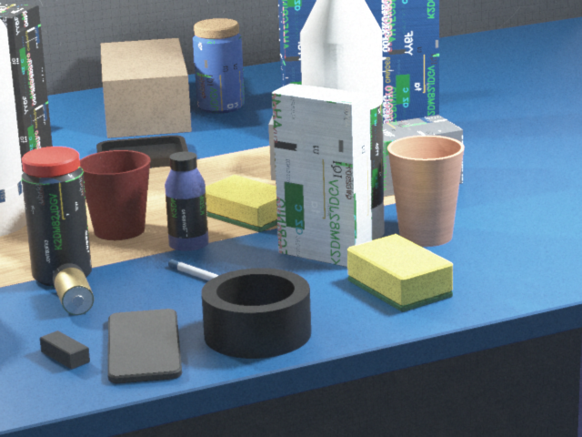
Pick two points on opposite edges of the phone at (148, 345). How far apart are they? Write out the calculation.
True span ~ 6.7 cm
Endpoints: (108, 348), (178, 343)
Span in pixels = sqrt((178 - 108)**2 + (348 - 343)**2) = 70 px
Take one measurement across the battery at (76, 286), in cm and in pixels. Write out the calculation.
True span ~ 3.2 cm
Endpoints: (58, 295), (88, 282)
Span in pixels = sqrt((88 - 58)**2 + (295 - 282)**2) = 33 px
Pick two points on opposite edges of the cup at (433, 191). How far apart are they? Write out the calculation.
True span ~ 7.0 cm
Endpoints: (394, 191), (457, 191)
Span in pixels = 457 - 394 = 63 px
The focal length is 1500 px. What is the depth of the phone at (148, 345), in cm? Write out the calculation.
Distance = focal length * true span / span in pixels = 1500 * 6.7 / 70 = 143.6 cm
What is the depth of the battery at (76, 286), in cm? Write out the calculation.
Distance = focal length * true span / span in pixels = 1500 * 3.2 / 33 = 145.5 cm
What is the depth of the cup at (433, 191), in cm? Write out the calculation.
Distance = focal length * true span / span in pixels = 1500 * 7.0 / 63 = 166.7 cm
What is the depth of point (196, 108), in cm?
217.4
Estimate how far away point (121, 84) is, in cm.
203.5
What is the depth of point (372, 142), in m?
1.638
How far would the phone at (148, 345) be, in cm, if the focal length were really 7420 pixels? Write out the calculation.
Distance = focal length * true span / span in pixels = 7420 * 6.7 / 70 = 710.2 cm
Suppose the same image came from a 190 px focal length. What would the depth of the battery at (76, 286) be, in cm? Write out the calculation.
Distance = focal length * true span / span in pixels = 190 * 3.2 / 33 = 18.4 cm
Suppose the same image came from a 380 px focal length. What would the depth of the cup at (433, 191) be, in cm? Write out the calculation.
Distance = focal length * true span / span in pixels = 380 * 7.0 / 63 = 42.2 cm
